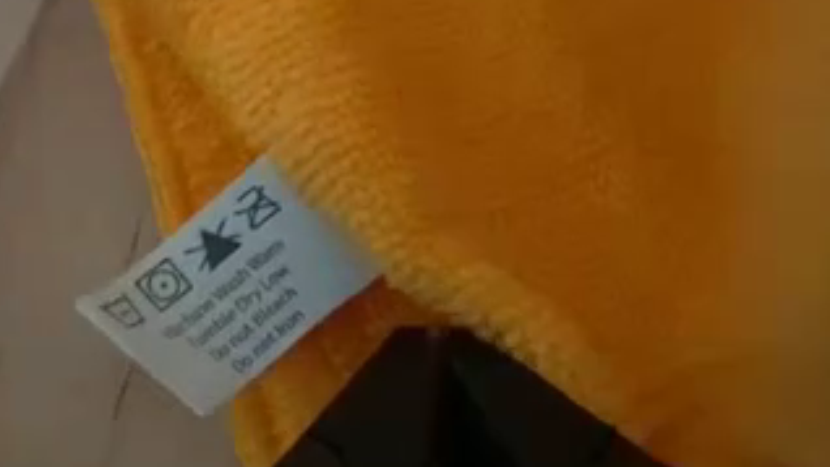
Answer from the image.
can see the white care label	Yes.
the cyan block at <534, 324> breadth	Cyan block not visible.
